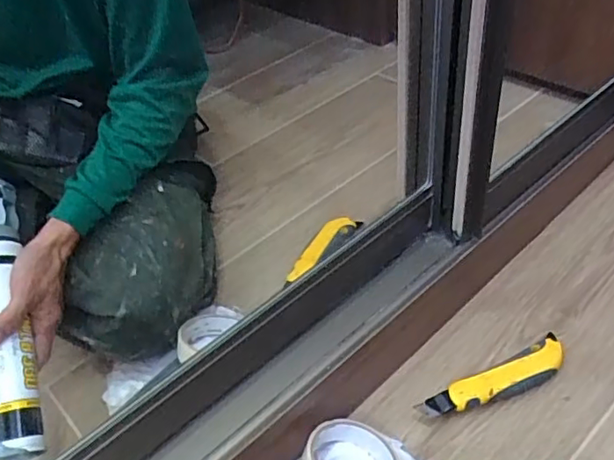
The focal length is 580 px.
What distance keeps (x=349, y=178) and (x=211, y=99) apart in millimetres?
392

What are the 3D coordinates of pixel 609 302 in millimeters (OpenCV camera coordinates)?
(358, 86, 693)

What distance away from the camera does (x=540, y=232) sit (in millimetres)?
781

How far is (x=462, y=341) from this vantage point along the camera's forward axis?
0.666 m

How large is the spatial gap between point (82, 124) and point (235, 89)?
48.1 cm

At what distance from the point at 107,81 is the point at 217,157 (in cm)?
26.8

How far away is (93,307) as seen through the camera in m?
0.609

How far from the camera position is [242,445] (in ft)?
1.585

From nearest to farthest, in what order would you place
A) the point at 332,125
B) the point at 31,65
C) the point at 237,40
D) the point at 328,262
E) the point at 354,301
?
the point at 328,262 < the point at 354,301 < the point at 31,65 < the point at 332,125 < the point at 237,40

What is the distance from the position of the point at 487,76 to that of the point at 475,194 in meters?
0.128

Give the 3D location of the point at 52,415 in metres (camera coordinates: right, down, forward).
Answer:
(-0.277, 0.202, 0.636)

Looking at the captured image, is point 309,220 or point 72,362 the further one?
point 309,220

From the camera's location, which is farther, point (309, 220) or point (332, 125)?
point (332, 125)

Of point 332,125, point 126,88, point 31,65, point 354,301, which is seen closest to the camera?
point 354,301

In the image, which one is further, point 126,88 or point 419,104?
point 126,88

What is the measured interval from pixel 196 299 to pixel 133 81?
0.262 meters

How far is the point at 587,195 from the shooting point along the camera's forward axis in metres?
0.843

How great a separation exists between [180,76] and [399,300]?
371 millimetres

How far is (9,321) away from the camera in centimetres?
56.5

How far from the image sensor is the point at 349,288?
60.3 centimetres

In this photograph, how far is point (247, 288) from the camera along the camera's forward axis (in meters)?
0.753

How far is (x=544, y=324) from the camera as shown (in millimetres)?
677

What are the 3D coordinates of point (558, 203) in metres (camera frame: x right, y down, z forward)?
(0.358, -0.038, 0.832)
